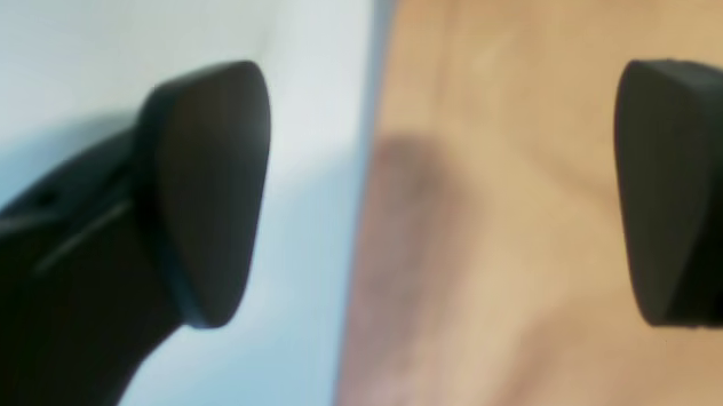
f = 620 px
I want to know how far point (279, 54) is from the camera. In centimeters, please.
14.0 cm
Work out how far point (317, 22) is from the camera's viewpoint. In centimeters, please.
14.2 cm
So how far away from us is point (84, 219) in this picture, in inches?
3.0 in
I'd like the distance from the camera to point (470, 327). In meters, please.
0.143 m
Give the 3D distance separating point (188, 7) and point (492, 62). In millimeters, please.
71 mm
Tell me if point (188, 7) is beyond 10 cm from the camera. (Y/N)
Y
